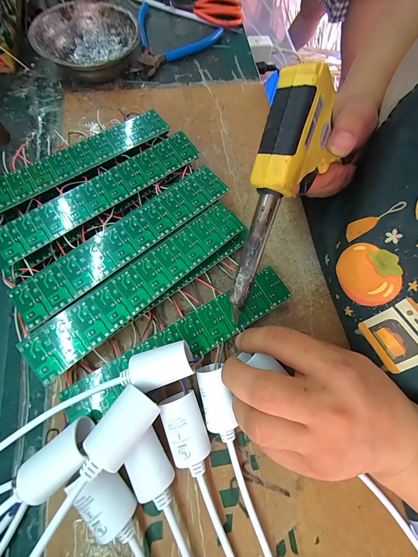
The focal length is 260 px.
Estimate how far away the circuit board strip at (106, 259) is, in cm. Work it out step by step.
Edges: (19, 312), (215, 175)
Physical span ≈ 20.9 cm
Span in pixels = √((215 − 19)² + (312 − 175)²) = 239 px
Depth = focal length × physical span / span in pixels = 260 × 20.9 / 239 = 22.7 cm
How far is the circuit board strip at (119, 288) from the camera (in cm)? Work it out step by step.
Edges: (30, 367), (234, 214)
Physical span ≈ 21.6 cm
Span in pixels = √((234 − 30)² + (367 − 214)²) = 255 px
Depth = focal length × physical span / span in pixels = 260 × 21.6 / 255 = 22.0 cm
